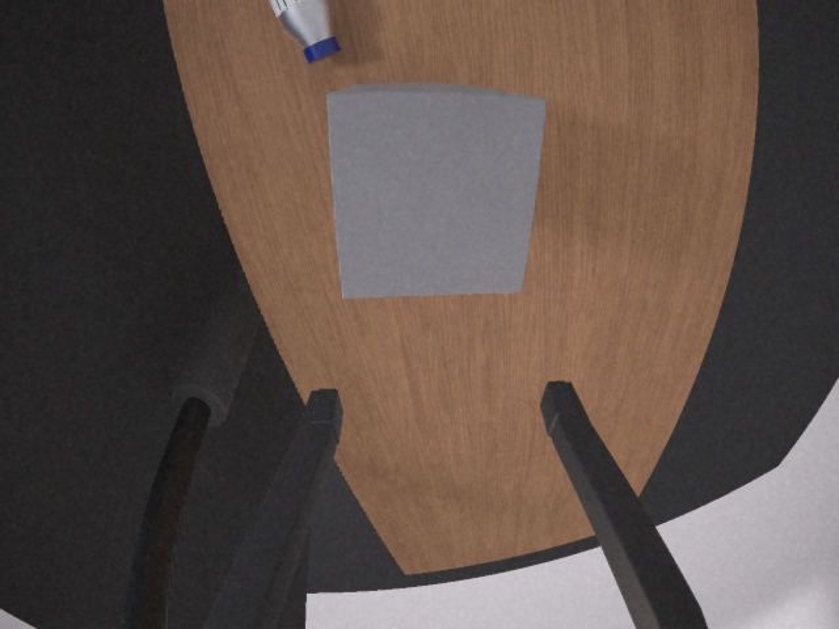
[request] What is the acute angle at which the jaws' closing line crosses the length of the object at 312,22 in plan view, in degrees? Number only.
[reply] 71
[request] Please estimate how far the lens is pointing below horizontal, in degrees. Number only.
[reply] 55
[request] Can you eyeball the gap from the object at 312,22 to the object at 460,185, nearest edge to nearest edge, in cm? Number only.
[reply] 3.4
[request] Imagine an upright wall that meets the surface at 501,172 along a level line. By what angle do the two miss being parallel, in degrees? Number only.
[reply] 90
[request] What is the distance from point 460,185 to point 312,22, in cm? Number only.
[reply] 21.7
